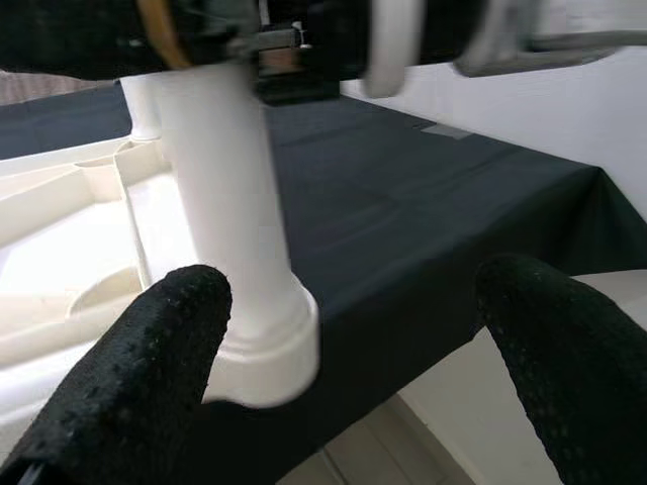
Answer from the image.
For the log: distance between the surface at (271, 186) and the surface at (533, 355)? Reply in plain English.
roughly 12.6 cm
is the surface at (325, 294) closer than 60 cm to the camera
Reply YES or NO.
YES
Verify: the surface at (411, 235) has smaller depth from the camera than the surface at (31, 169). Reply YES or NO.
YES
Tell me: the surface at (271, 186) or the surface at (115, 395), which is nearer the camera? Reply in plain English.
Going with the surface at (115, 395).
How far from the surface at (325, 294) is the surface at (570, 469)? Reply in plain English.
My estimate is 18.9 cm.
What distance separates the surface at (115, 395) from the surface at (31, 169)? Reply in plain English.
Around 42.8 cm.
